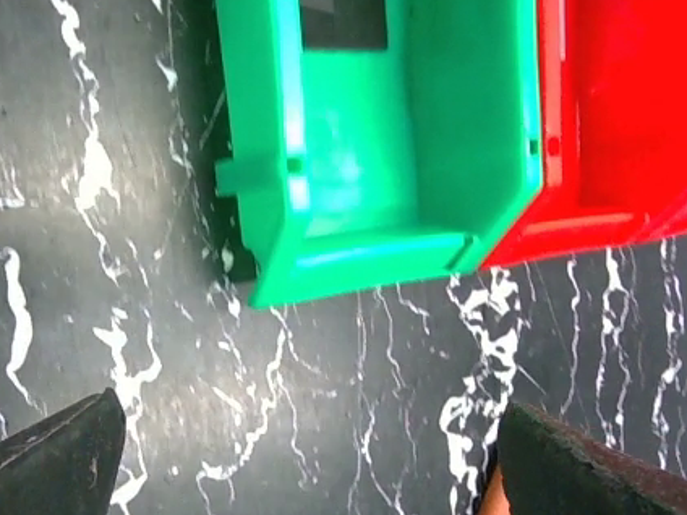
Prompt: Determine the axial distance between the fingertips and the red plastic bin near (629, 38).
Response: Approximately 25.9 centimetres.

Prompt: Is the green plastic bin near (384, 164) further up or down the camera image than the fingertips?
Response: In the camera image, the green plastic bin near (384, 164) appears further up.

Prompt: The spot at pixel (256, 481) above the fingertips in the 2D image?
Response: No.

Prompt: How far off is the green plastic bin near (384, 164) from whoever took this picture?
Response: The green plastic bin near (384, 164) sits about 32.2 centimetres away.

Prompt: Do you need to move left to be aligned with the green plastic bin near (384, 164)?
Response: no

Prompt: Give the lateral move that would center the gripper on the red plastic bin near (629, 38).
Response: It's 17.0 centimetres to the right.

